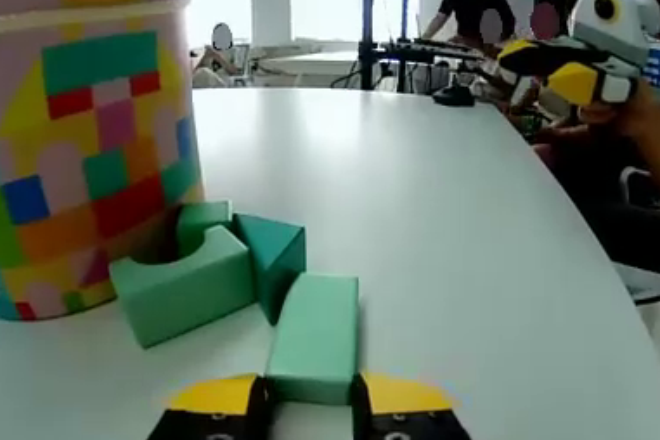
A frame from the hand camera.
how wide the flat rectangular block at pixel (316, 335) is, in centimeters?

3.0

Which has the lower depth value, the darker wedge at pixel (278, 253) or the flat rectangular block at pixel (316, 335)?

flat rectangular block

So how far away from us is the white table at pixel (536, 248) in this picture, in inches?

8.0

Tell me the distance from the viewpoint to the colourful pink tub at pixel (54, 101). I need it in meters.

0.118

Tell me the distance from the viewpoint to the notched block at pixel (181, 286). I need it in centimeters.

14.2

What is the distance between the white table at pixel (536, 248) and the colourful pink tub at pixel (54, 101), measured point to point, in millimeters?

276

